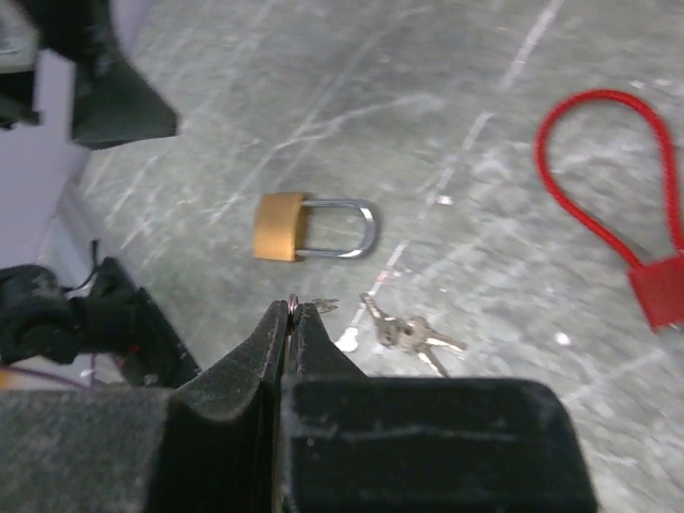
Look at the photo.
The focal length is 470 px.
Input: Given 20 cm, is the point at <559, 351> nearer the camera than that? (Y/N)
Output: N
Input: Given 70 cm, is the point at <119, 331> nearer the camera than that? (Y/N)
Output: Y
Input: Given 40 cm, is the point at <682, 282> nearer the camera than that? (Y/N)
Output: Y
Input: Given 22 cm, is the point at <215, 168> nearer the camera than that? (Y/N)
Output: N
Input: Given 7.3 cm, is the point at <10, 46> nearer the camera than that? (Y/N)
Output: N
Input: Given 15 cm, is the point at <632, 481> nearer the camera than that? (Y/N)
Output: N
